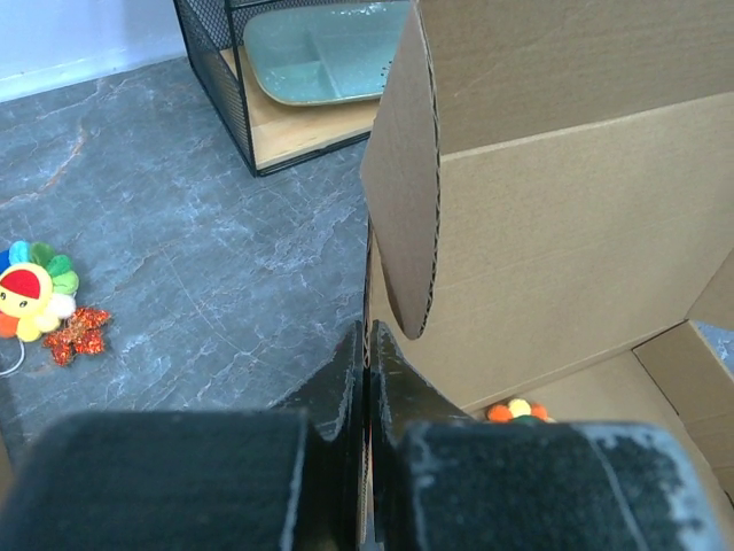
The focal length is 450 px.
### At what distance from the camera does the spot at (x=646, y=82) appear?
About 16.1 cm

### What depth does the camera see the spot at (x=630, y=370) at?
About 35.7 cm

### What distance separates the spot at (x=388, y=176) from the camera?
About 12.5 cm

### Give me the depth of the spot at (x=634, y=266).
About 24.7 cm

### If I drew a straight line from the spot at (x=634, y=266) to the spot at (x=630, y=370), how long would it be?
About 14.9 cm

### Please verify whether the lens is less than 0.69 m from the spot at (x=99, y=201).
Yep

